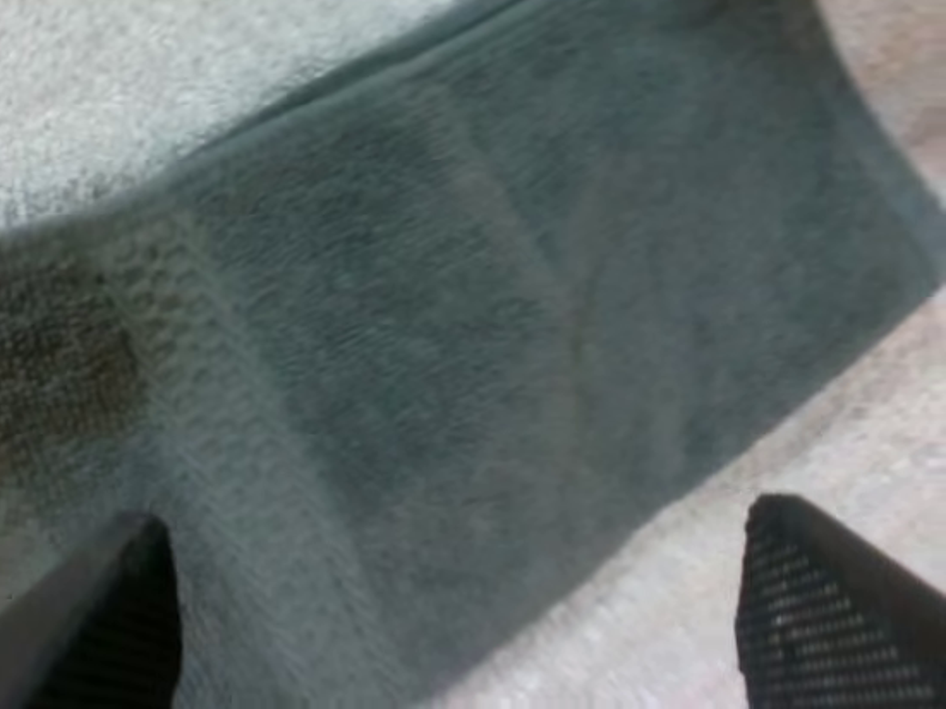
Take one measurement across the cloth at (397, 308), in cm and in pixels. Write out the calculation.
Actual size ≈ 14.0 cm
Opposite edges: (295, 96), (542, 610)
Apparent size = √((542 - 295)² + (610 - 96)²) = 570 px
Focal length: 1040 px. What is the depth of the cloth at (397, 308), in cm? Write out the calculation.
Depth = focal length × actual size / apparent size = 1040 × 14.0 / 570 = 25.5 cm
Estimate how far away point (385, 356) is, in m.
0.24
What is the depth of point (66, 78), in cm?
20.5
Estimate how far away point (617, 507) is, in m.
0.28
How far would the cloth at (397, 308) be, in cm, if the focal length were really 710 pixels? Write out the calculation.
Depth = focal length × actual size / apparent size = 710 × 14.0 / 570 = 17.4 cm
